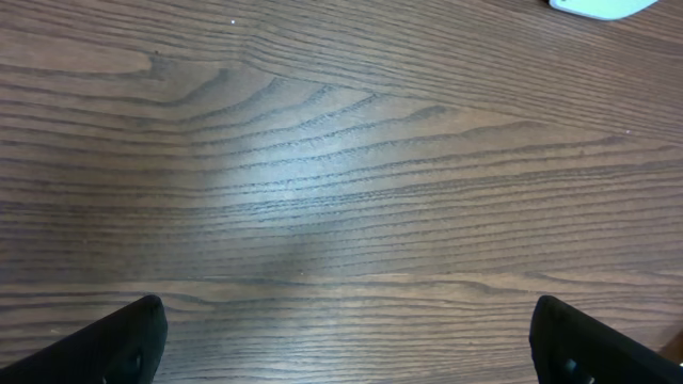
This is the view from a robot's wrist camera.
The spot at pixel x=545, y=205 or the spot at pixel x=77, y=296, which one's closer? Between the spot at pixel x=545, y=205 and the spot at pixel x=77, y=296, the nearer to the camera turns out to be the spot at pixel x=77, y=296.
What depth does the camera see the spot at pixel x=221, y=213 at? From where the picture was taken, the spot at pixel x=221, y=213 is about 199mm away.
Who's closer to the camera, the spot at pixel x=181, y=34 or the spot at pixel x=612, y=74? In the depth comparison of the spot at pixel x=181, y=34 and the spot at pixel x=612, y=74, the closer one is the spot at pixel x=181, y=34.
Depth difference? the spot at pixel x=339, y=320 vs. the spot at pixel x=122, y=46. Along the optical axis, the spot at pixel x=339, y=320 is offset behind the spot at pixel x=122, y=46 by 42mm.
